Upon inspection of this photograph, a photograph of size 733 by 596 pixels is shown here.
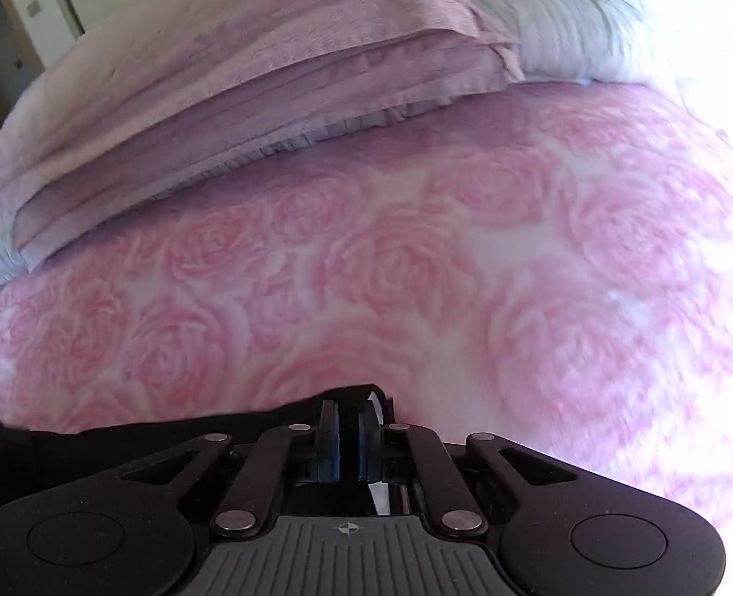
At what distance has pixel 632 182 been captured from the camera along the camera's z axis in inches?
12.32

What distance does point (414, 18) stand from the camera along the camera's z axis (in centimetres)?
28.9

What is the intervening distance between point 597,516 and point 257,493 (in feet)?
0.203

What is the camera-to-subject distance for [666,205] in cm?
28.4

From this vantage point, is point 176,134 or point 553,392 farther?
point 176,134

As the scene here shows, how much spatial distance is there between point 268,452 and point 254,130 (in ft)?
1.429

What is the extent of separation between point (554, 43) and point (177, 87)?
1.542ft

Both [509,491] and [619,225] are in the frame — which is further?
[619,225]

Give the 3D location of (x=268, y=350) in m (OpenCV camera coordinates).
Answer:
(-0.075, 0.040, 0.290)

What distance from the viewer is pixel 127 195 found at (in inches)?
17.94

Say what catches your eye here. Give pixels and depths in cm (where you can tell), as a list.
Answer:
- blanket (401, 269): 30.9 cm
- grey ribbed pillow (545, 16): 36.2 cm
- black garment (153, 437)

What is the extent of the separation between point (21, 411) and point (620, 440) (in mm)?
584

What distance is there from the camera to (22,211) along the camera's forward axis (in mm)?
429

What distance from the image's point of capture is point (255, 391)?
268mm

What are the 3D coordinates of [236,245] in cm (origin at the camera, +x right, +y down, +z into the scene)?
(-13.2, -5.5, 38.3)

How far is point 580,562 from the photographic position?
0.042 m

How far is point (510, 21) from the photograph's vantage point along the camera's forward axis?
0.365m

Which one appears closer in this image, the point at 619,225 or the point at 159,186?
the point at 619,225
